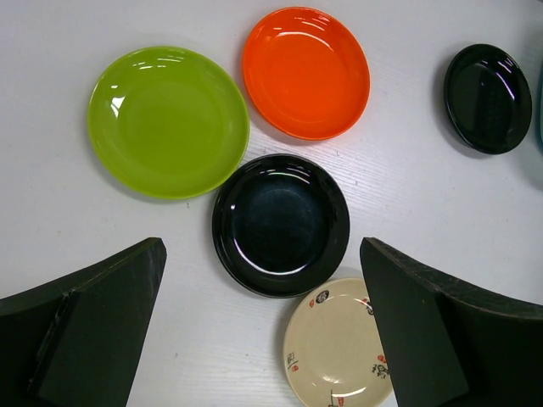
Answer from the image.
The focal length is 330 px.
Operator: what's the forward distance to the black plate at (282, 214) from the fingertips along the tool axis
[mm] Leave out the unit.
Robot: 138
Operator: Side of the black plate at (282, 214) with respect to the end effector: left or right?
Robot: right
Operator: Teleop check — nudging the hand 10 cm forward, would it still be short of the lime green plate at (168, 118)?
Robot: Yes.
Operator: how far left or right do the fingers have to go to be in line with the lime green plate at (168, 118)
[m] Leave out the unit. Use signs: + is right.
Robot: -0.098
